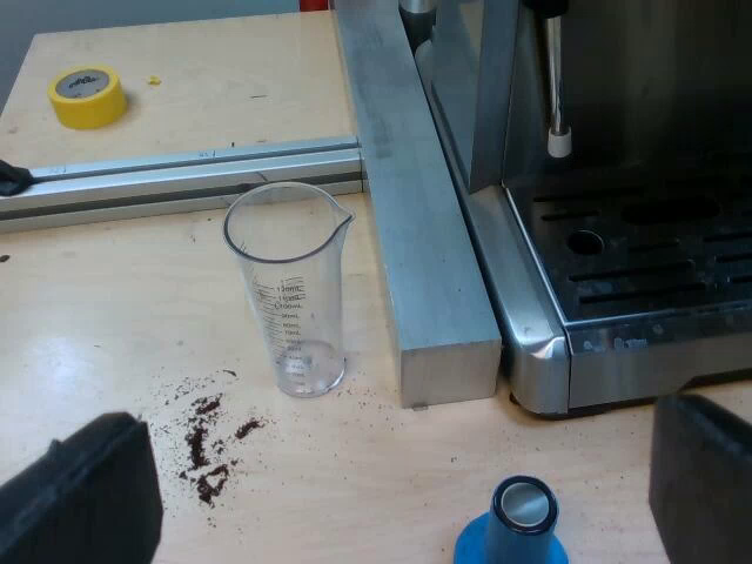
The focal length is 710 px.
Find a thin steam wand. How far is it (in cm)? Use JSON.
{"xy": [552, 82], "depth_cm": 37.5}
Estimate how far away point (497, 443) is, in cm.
37.3
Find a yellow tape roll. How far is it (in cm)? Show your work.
Position in the image: (87, 96)
Endpoints: (51, 107), (123, 89)
Size in pixels = √((123 − 51)² + (107 − 89)²) = 74 px
Physical size ≈ 5.7 cm
Distance from the camera = focal length × physical size / size in pixels = 710 × 5.7 / 74 = 54.7 cm
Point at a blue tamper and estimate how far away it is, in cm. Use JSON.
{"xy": [517, 523], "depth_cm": 27.0}
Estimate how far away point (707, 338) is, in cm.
35.1
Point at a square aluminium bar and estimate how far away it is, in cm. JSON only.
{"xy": [423, 235], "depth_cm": 40.8}
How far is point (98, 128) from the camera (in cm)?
57.8
